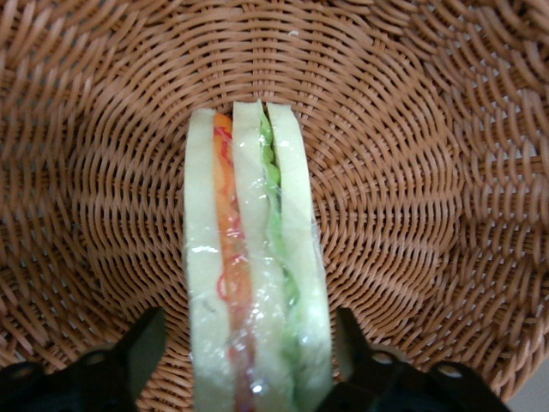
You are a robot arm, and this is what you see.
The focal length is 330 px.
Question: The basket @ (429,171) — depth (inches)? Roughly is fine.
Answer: Approximately 7 in.

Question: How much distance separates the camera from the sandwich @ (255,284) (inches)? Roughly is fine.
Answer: Approximately 5 in.

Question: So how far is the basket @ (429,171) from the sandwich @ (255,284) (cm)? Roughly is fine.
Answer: Approximately 12 cm.

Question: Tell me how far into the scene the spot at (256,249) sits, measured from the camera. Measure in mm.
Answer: Approximately 120 mm.

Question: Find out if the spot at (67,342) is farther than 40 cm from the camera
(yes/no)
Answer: No.

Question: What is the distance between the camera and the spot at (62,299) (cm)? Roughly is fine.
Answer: Approximately 18 cm.

